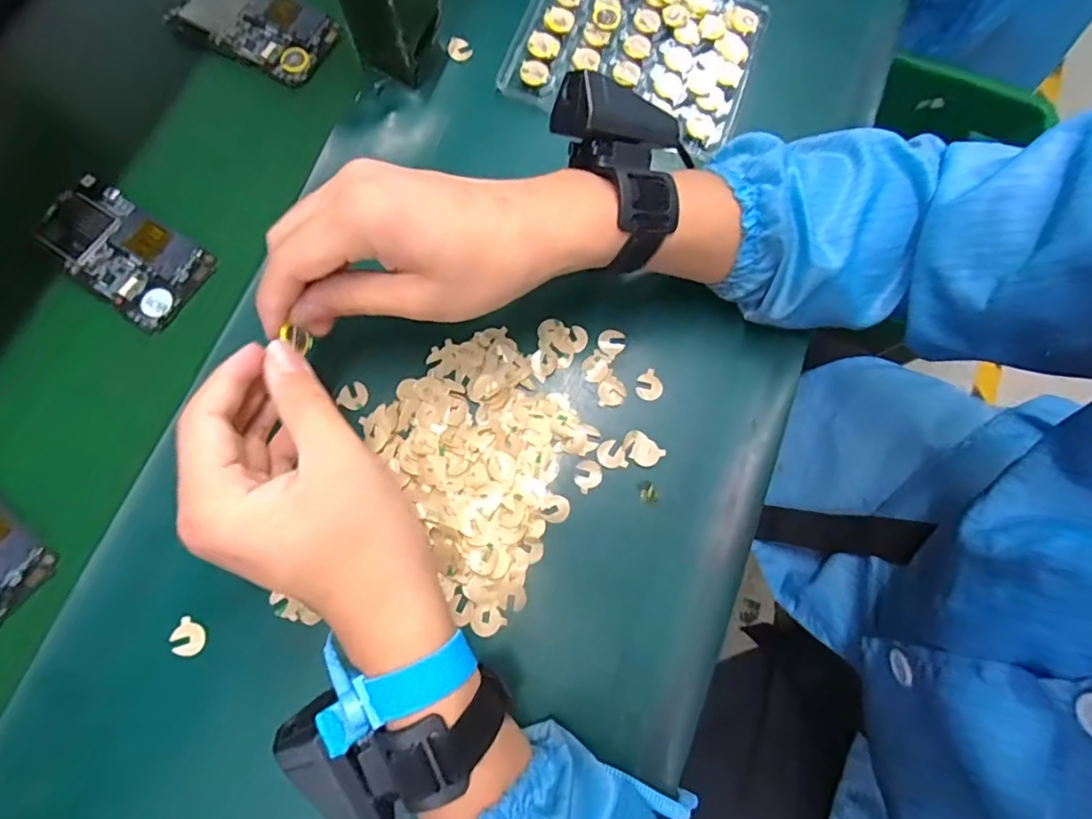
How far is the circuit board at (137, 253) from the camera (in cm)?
39.0
